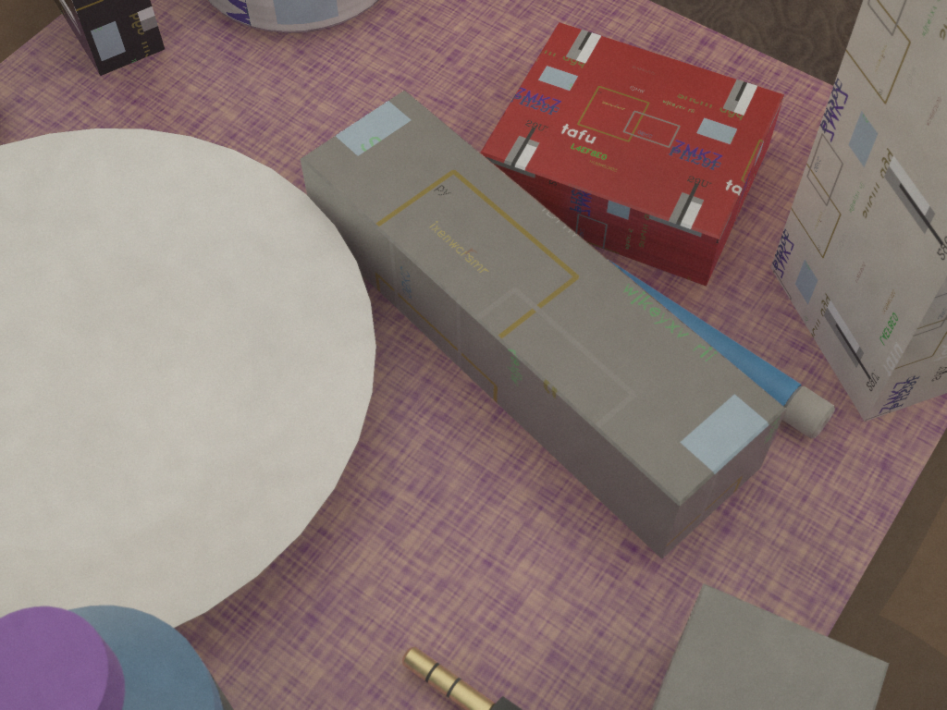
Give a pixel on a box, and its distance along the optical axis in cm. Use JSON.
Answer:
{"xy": [635, 148], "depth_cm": 42.2}

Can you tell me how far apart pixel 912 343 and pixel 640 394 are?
81mm

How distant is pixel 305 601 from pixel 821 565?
0.16m

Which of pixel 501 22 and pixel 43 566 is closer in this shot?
pixel 43 566

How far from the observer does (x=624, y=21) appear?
49.5cm

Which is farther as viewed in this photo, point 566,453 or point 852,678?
point 566,453

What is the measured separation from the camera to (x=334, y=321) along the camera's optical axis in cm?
39.8

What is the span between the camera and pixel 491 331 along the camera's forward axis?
0.37 m

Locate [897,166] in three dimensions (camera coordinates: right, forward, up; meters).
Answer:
(0.116, 0.333, 0.052)

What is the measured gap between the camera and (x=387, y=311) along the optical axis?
422mm

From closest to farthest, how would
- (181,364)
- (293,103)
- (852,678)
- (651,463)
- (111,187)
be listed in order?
(852,678) < (651,463) < (181,364) < (111,187) < (293,103)

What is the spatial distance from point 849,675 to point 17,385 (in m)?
0.27

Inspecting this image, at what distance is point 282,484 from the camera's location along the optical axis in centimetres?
37.0

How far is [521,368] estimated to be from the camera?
0.37 m

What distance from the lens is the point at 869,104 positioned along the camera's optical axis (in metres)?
0.34

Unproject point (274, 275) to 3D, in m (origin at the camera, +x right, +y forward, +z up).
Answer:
(-0.068, 0.416, 0.027)

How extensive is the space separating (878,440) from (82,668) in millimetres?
263

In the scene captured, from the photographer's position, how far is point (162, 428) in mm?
394
